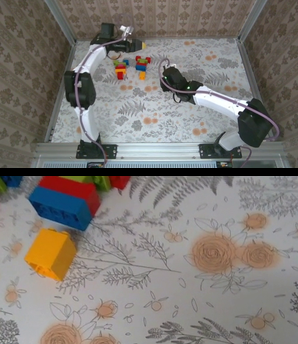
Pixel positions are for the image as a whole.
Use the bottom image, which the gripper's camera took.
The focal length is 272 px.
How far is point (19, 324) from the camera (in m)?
0.271
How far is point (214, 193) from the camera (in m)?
0.292
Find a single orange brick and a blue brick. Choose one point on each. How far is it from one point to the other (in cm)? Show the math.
Single orange brick: pixel (50, 253), depth ~ 26.0 cm
Blue brick: pixel (62, 208), depth ~ 27.6 cm
Gap in the image plane ~ 4.9 cm
Depth gap = 27.6 - 26.0 = 1.6 cm
Straight-line distance = sqrt(gap in the image plane**2 + depth gap**2) = sqrt(4.9**2 + 1.6**2) = 5.2 cm
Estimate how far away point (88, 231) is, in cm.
30.0
